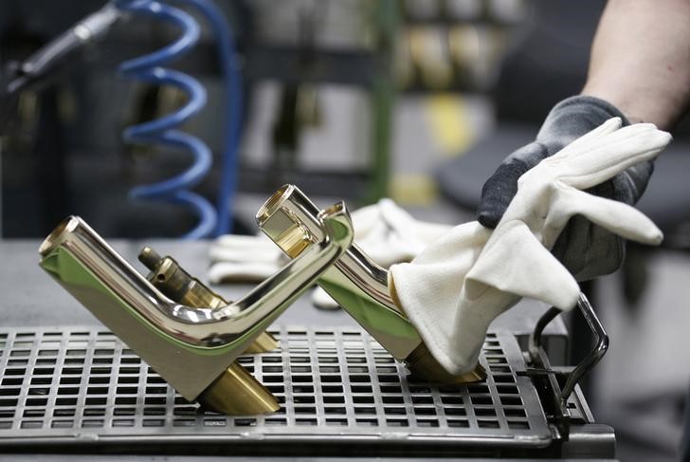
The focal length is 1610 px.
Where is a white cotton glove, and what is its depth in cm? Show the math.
Location: (522, 245)
Edges: (418, 330), (661, 131)
Size in the image = √((661 − 418)² + (330 − 131)²) = 314 px
True size ≈ 18.1 cm
Distance = focal length × true size / size in the image = 1610 × 18.1 / 314 = 92.8 cm
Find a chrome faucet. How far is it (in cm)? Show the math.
Location: (187, 323)
Edges: (42, 266), (269, 323)
Size in the image = √((269 − 42)² + (323 − 266)²) = 234 px
True size ≈ 13.3 cm
Distance = focal length × true size / size in the image = 1610 × 13.3 / 234 = 91.5 cm
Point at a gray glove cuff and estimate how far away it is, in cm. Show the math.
Location: (575, 120)
Edges: (536, 135), (613, 105)
Size in the image = √((613 − 536)² + (135 − 105)²) = 83 px
True size ≈ 5.3 cm
Distance = focal length × true size / size in the image = 1610 × 5.3 / 83 = 102.8 cm
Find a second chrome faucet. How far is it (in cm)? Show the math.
Location: (354, 284)
Edges: (269, 198), (451, 382)
Size in the image = √((451 − 269)² + (382 − 198)²) = 259 px
True size ≈ 15.4 cm
Distance = focal length × true size / size in the image = 1610 × 15.4 / 259 = 95.7 cm
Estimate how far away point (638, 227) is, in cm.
88.1
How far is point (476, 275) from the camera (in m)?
0.908
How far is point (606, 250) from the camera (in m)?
0.951
